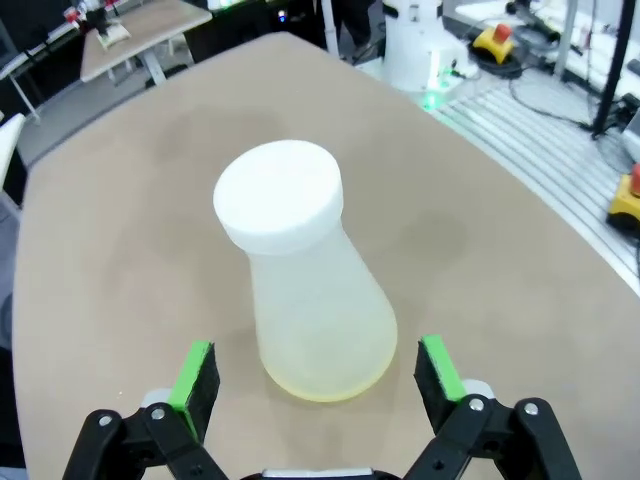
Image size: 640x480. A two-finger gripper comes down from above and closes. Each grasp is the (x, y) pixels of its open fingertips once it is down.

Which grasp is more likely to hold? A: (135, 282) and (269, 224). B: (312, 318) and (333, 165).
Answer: B

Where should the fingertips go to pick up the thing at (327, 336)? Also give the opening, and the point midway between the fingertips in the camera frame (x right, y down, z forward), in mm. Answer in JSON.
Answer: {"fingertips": [[222, 286], [379, 229]], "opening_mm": 70, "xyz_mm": [-8, 5, 148]}

